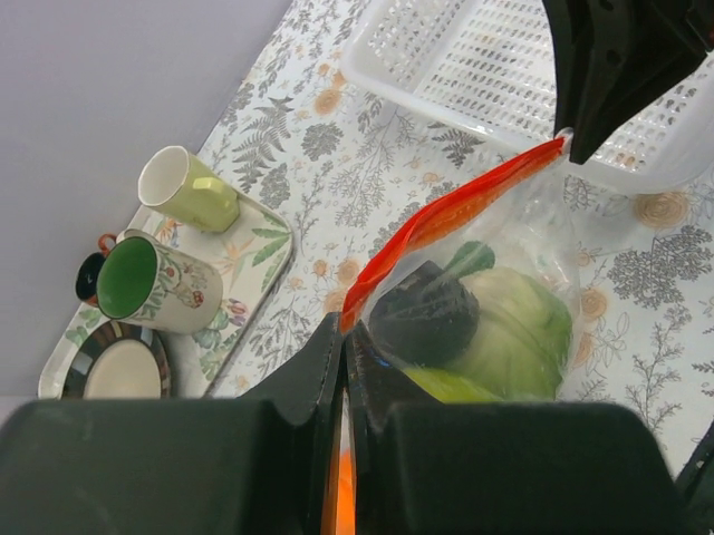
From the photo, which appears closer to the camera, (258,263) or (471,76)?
(471,76)

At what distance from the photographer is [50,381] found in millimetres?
687

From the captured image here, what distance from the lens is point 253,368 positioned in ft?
1.751

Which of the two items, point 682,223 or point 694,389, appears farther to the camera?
point 682,223

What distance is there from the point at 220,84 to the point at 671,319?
2.178 feet

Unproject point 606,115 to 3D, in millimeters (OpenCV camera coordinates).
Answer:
(150, -91, 252)

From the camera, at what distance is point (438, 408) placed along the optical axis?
0.108 feet

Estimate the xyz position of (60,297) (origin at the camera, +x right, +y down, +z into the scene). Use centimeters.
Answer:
(-44.6, 3.9, 67.2)

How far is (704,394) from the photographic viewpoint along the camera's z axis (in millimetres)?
336

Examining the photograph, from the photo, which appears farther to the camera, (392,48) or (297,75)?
(297,75)

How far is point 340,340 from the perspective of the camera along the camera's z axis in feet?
0.377

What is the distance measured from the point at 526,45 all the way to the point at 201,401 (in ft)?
1.847

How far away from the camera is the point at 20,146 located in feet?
1.767

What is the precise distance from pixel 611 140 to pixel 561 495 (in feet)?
1.561

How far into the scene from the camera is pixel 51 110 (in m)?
0.543

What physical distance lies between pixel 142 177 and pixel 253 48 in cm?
30.1

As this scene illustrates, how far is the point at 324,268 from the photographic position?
527 mm

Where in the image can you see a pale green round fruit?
(515, 326)
